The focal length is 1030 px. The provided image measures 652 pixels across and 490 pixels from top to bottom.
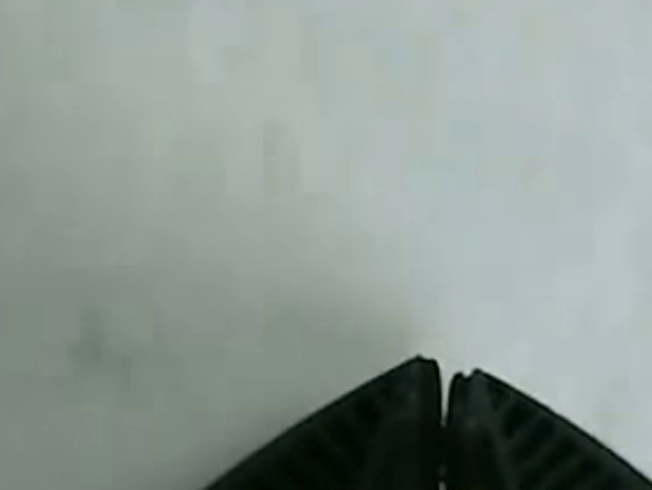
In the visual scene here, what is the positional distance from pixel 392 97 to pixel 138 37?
1.38 inches

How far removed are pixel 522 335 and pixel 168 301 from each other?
0.160 ft

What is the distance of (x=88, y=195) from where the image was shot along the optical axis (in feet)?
0.480

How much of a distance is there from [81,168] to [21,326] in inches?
0.88

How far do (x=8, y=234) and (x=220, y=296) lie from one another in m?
0.028

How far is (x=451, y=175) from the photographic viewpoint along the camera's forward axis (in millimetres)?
146

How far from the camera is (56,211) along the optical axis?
0.146m

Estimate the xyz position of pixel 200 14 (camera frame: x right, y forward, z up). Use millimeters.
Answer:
(-17, 148, 32)

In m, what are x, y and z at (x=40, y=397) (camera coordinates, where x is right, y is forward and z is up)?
(-0.037, 0.144, -0.020)

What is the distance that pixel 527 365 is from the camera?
0.471ft

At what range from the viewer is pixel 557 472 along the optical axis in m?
0.107

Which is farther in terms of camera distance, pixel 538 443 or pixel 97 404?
pixel 97 404

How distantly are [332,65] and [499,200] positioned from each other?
0.030 metres

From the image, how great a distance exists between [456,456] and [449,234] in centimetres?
3.6

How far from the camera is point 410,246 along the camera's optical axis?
14.5 cm

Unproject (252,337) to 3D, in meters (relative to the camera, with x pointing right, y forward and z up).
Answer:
(-0.010, 0.145, -0.013)

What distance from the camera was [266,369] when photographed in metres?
0.145

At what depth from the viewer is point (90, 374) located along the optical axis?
0.145m

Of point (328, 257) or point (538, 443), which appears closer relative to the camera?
point (538, 443)

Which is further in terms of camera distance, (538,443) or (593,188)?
(593,188)

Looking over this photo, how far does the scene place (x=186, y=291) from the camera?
145 mm
